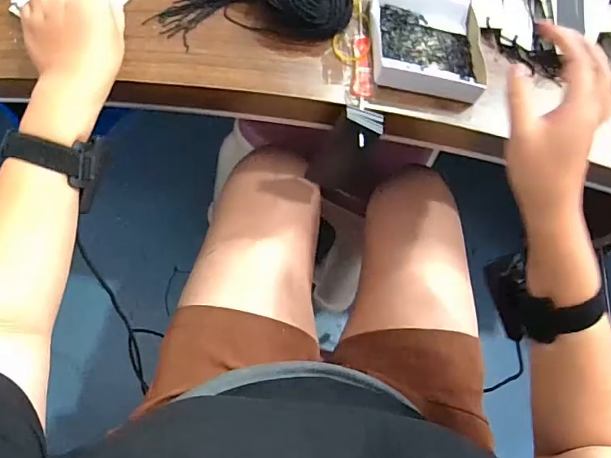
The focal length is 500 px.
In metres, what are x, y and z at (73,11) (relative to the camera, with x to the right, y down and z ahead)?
(-0.170, -0.173, 0.333)

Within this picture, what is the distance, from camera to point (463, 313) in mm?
526

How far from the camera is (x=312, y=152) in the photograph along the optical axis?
0.55 meters

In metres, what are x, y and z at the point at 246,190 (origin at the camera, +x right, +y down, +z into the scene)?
(-0.062, -0.041, 0.536)

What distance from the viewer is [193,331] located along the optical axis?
500mm

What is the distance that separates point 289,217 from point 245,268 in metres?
0.07

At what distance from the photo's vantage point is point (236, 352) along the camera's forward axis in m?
0.49

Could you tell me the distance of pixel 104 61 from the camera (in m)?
0.35

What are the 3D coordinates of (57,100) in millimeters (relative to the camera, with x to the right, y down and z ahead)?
(-180, -100, 335)

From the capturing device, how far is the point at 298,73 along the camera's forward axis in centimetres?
41.8

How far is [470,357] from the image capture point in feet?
1.68

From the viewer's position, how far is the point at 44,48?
1.091 ft

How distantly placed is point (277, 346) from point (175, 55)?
29.5 cm

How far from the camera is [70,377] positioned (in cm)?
101.5
